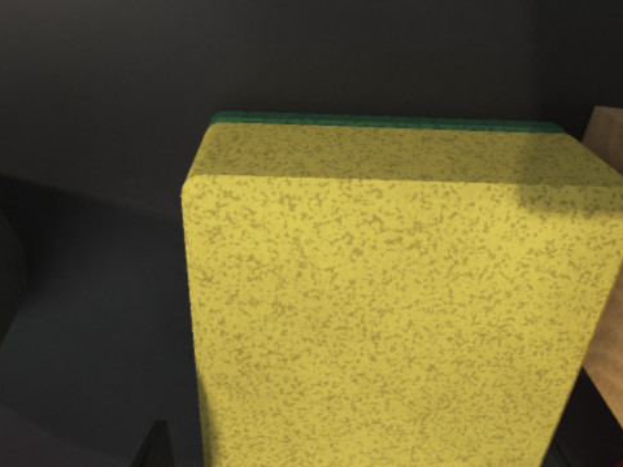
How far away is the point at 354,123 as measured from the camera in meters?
0.10

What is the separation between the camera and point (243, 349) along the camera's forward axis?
0.09m

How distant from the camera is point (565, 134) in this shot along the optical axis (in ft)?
0.34

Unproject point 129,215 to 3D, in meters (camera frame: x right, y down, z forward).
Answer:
(-0.040, -0.004, 0.119)

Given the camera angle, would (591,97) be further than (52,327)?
No

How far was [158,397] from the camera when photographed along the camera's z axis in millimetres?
147

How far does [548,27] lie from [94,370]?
133mm

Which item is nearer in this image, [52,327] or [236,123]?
[236,123]

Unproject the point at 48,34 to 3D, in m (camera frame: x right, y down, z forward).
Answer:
(-0.049, -0.037, 0.099)

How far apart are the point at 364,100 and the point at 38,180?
0.07 metres

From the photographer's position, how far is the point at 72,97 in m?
0.10

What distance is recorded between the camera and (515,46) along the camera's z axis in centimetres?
10.2

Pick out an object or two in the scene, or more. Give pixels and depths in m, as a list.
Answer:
- sponge (395,286): 0.088 m

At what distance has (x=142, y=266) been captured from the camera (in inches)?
4.94

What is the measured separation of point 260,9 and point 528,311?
7.2 cm

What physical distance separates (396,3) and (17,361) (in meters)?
0.13

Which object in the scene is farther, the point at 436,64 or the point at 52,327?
the point at 52,327

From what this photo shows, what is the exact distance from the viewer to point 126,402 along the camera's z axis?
0.486 feet
